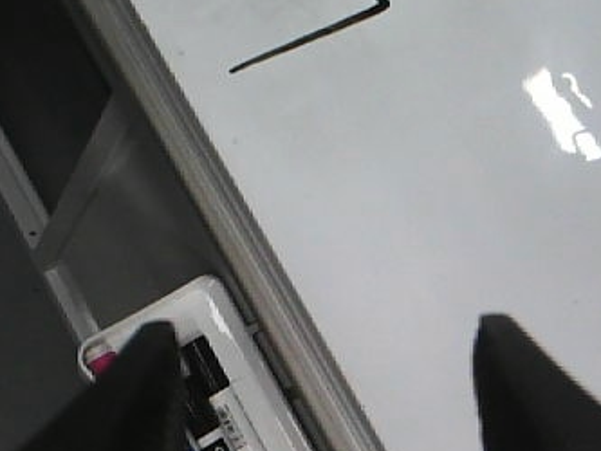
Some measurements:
lens-to-marker at [206, 367] distance (meters): 0.478
TCP lateral offset to the marker at [206, 367] (meters; use signs: + is left): +0.068
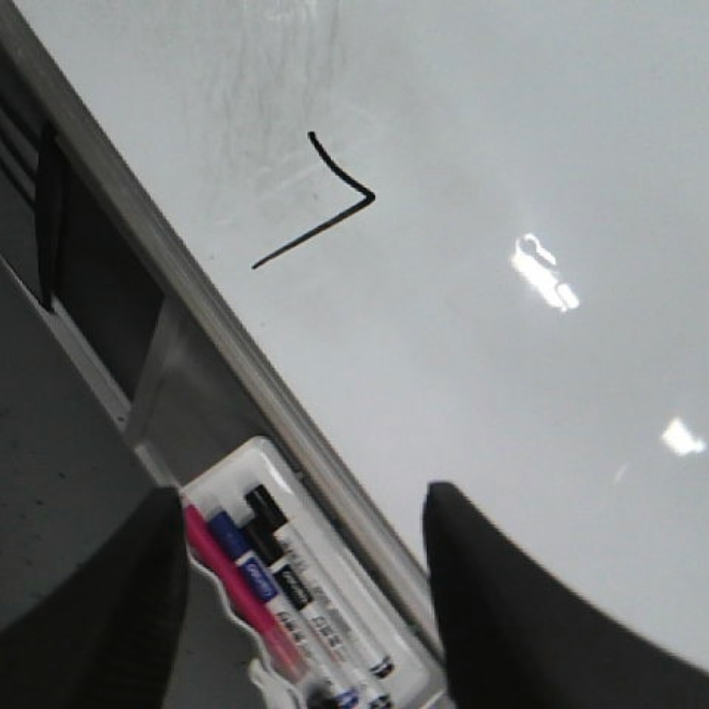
lens-to-whiteboard at [535, 328] distance (meters): 0.304
TCP lateral offset to the marker at [325, 590] (meters; use signs: + is left): -0.012
